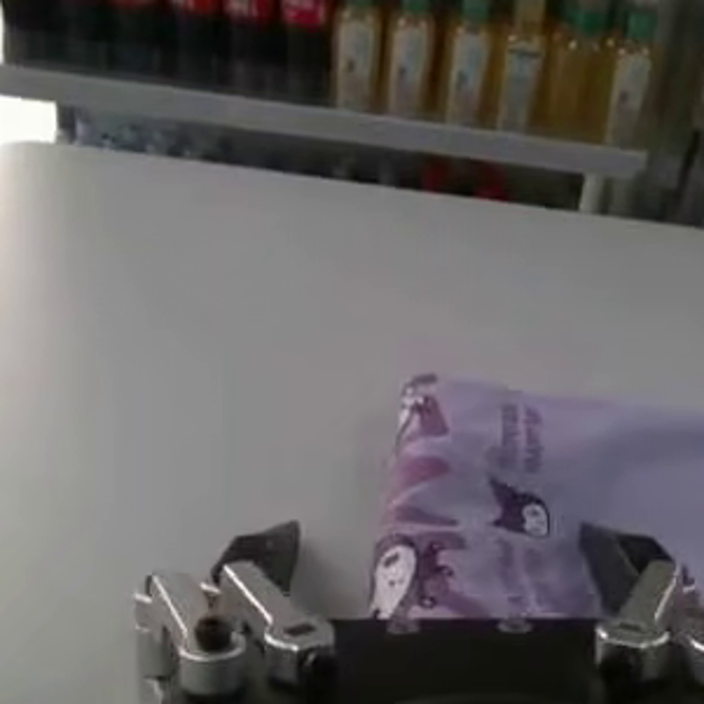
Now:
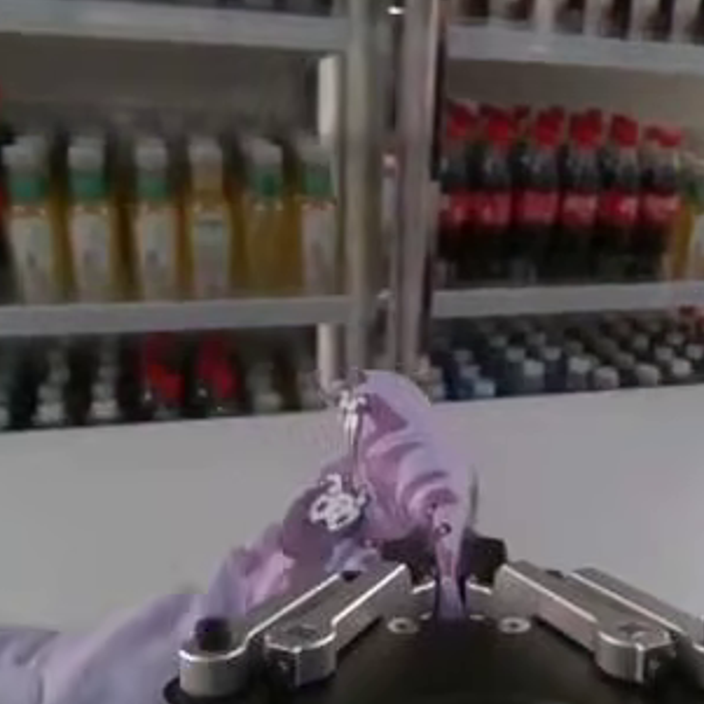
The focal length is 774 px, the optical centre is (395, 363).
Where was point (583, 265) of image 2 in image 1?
out of view
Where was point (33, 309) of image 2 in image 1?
[342, 114]
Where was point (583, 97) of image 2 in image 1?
out of view
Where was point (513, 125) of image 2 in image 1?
out of view
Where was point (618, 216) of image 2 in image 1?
out of view
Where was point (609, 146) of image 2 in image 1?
out of view
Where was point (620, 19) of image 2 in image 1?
out of view
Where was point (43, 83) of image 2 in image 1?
out of view
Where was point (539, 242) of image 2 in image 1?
out of view
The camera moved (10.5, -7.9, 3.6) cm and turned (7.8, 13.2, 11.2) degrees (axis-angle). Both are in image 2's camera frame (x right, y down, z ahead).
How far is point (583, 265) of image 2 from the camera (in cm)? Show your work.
Same point in image 1: out of view, so can't triangulate
Depth by eye: about 118.2 cm
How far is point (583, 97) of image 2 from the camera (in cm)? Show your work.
Same point in image 1: out of view, so can't triangulate
Depth by eye: about 144.8 cm
